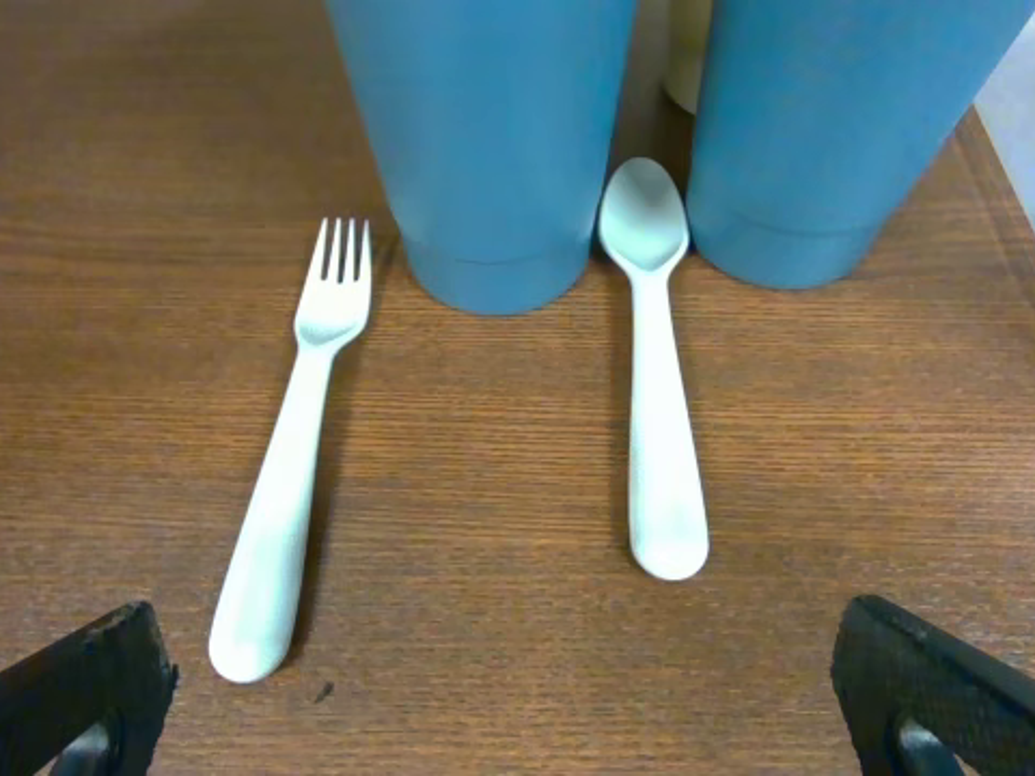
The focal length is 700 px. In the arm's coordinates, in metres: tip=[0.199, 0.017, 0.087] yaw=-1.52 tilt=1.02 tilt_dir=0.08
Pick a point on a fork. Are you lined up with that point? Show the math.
Fork: pixel (296, 486)
Spot straight below the gripper: (519, 729)
Offset right in the image: about -0.067 m
Offset up in the image: about 0.064 m
Image right, in the arm's axes = (cos(yaw), sin(yaw)) = (cos(-1.52), sin(-1.52)) = (0.051, -0.999)
Image up, in the arm's axes = (-sin(yaw), cos(yaw)) = (0.999, 0.051)
Move = offset right * image right + offset up * image up = -0.067 * (0.051, -0.999) + 0.064 * (0.999, 0.051) = (0.061, 0.070) m
Target = tip + move = (0.199, 0.017) + (0.061, 0.070) = (0.260, 0.087) m
Distance to move = sqrt(0.061^2 + 0.070^2) = 0.093 m
Lined up (within 0.02 m)? 0.093 >= 0.02, so no
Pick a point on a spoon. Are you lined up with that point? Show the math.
Spoon: pixel (658, 376)
Spot straight below the gripper: (519, 729)
Offset right in the image: about 0.044 m
Offset up in the image: about 0.102 m
Image right, in the arm's axes = (cos(yaw), sin(yaw)) = (cos(-1.52), sin(-1.52)) = (0.051, -0.999)
Image up, in the arm's axes = (-sin(yaw), cos(yaw)) = (0.999, 0.051)
Move = offset right * image right + offset up * image up = 0.044 * (0.051, -0.999) + 0.102 * (0.999, 0.051) = (0.104, -0.039) m
Target = tip + move = (0.199, 0.017) + (0.104, -0.039) = (0.303, -0.022) m
Distance to move = sqrt(0.104^2 + (-0.039)^2) = 0.111 m
Lined up (within 0.02 m)? 0.111 >= 0.02, so no
